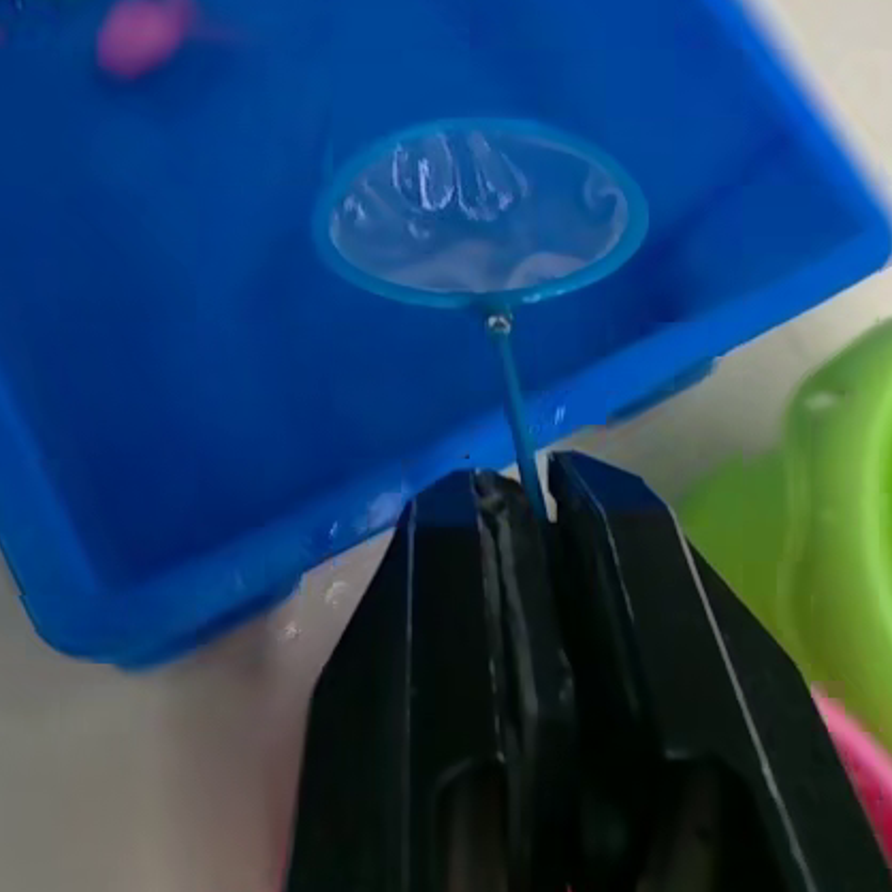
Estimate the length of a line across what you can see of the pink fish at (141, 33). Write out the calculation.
True size ≈ 3.4 cm
Edges: (96, 53), (198, 9)
Size in pixels = √((198 − 96)² + (53 − 9)²) = 111 px
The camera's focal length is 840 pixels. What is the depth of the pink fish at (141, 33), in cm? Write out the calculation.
Depth = focal length × true size ÷ size in pixels = 840 × 3.4 ÷ 111 = 25.7 cm
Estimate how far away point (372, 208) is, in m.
0.198
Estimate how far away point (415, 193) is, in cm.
20.0
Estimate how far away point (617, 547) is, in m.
0.069
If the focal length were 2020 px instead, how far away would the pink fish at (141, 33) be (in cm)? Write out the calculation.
Depth = focal length × true size ÷ size in pixels = 2020 × 3.4 ÷ 111 = 61.9 cm
